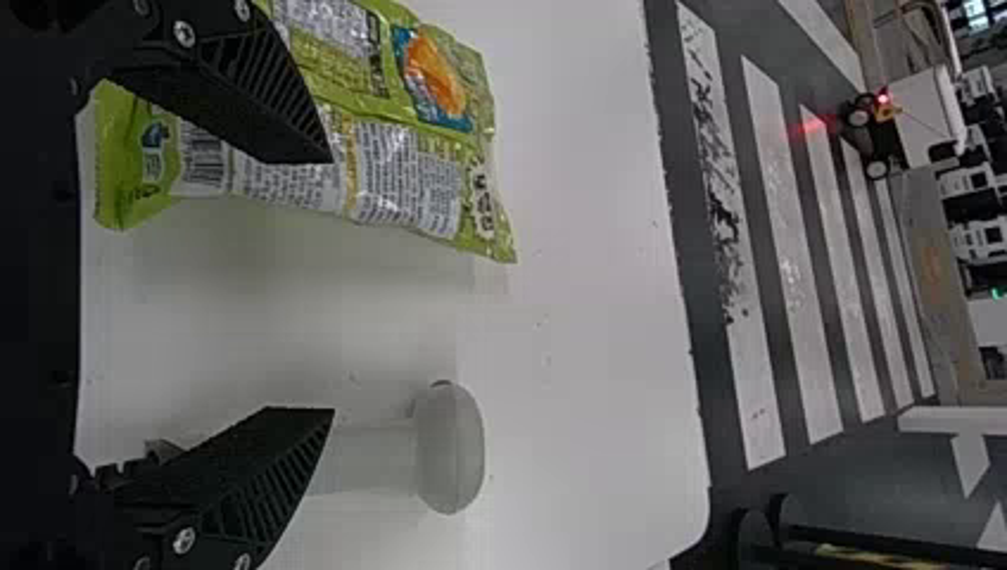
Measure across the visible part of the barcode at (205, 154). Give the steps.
True size ≈ 1.7 cm
Edges: (184, 154), (224, 154)
Size in pixels = 224 - 184 = 40 px
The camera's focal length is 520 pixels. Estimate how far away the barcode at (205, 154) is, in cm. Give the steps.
Distance from the camera = focal length * true size / size in pixels = 520 * 1.7 / 40 = 22.1 cm
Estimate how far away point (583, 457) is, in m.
0.410
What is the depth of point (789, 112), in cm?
346.4
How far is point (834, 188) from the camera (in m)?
3.863
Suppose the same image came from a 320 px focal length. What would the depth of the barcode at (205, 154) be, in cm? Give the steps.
Distance from the camera = focal length * true size / size in pixels = 320 * 1.7 / 40 = 13.6 cm
